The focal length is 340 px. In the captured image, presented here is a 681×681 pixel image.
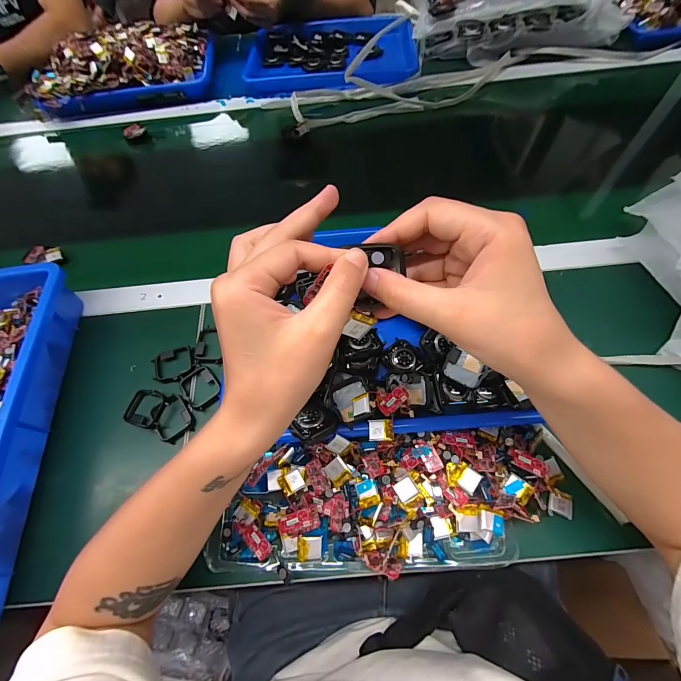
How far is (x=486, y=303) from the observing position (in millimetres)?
167

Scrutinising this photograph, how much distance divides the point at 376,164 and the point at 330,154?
0.15m

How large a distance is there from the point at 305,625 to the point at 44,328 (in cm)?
45.6

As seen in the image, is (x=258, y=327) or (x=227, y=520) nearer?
(x=258, y=327)

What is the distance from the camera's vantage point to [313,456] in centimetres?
31.7

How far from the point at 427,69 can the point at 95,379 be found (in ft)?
2.60

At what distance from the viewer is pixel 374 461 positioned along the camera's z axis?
0.30 meters

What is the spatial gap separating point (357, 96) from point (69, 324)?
0.59 meters

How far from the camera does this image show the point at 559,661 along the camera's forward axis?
31.3cm

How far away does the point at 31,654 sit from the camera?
0.649 feet

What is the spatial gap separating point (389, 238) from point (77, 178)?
1.49 m

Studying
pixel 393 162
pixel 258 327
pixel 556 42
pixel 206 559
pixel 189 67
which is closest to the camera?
pixel 258 327

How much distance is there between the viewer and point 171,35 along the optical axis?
68.6 cm

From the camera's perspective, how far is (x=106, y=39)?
63.9 centimetres

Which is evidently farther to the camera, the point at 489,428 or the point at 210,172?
the point at 210,172

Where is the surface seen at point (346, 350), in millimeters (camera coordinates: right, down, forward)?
(6, 10, 342)

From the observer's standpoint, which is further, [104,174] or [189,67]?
[104,174]

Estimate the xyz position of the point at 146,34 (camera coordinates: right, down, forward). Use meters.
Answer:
(-0.383, -0.605, 0.663)

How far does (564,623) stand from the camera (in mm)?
352

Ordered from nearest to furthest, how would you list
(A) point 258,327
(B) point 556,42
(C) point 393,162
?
(A) point 258,327
(B) point 556,42
(C) point 393,162

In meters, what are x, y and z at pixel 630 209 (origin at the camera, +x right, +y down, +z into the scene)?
(0.348, -0.157, 0.403)

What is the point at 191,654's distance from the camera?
677mm

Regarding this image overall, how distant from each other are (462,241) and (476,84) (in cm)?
60.5
